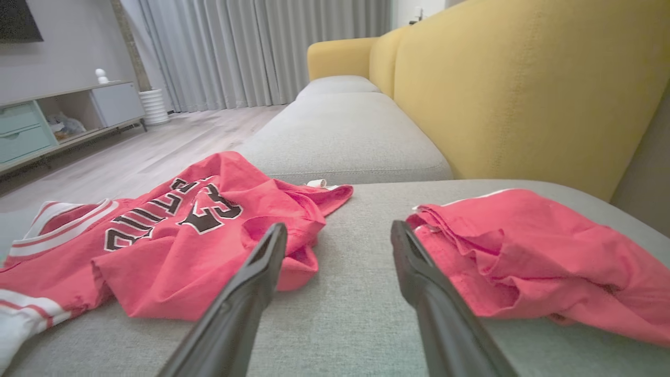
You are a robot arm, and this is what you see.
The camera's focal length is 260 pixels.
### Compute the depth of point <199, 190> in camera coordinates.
~31.5 centimetres

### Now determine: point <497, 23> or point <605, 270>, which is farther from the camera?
point <497, 23>

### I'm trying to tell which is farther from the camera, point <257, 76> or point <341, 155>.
point <257, 76>

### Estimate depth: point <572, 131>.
~44.9 centimetres

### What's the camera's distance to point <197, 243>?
~24.2 centimetres

